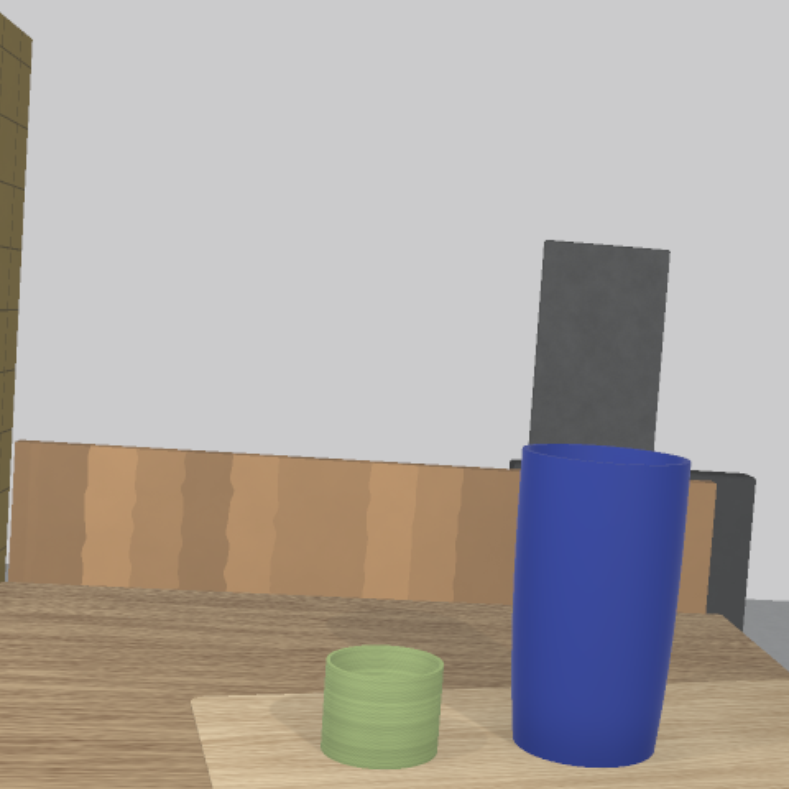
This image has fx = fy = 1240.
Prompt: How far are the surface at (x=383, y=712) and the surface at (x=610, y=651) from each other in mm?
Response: 153

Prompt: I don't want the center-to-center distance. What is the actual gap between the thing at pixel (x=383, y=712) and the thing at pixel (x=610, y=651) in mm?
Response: 52

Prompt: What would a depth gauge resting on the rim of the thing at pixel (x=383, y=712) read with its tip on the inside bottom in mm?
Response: 57

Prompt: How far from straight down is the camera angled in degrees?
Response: 86

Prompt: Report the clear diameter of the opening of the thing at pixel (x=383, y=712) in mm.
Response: 74

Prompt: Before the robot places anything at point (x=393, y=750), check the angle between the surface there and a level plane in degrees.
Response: 90

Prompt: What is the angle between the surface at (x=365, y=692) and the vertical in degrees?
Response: 0

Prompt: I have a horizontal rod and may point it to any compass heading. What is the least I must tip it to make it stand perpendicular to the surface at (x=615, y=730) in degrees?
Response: 6

